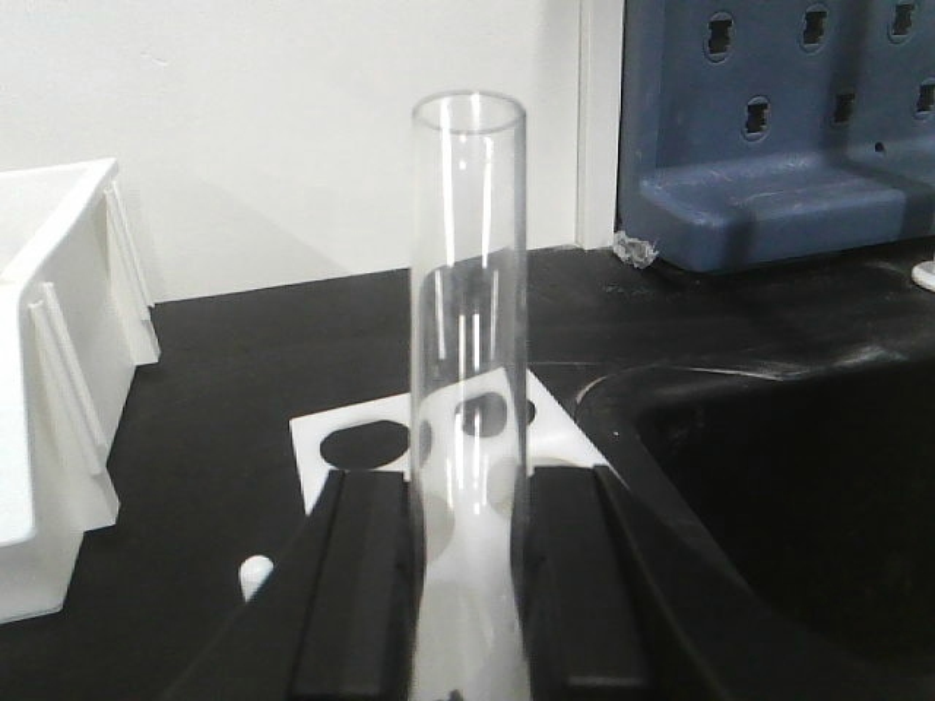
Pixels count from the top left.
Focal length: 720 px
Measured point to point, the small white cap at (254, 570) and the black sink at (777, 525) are 12.8 inches apart.
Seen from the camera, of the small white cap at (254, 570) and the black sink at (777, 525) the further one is the black sink.
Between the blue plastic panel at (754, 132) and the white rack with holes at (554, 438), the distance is 16.2 inches.
